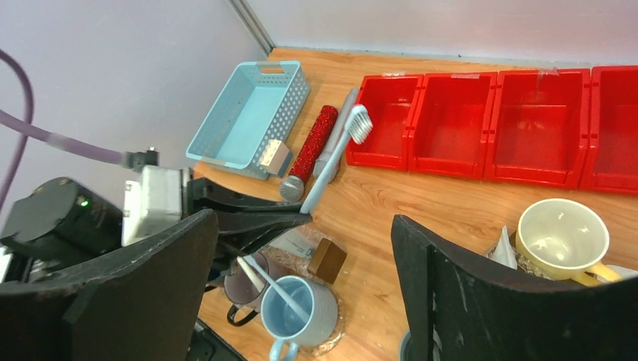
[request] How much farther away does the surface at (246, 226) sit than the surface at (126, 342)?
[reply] Approximately 21.3 centimetres.
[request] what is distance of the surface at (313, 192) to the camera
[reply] Roughly 31.6 centimetres from the viewpoint.
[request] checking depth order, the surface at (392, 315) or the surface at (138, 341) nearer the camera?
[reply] Pretty sure it's the surface at (138, 341).
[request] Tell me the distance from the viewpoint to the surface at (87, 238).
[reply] 25.8 centimetres from the camera.
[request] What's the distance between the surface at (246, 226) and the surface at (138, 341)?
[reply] They're about 20.9 centimetres apart.
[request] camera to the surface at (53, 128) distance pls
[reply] It's 64.3 centimetres away.
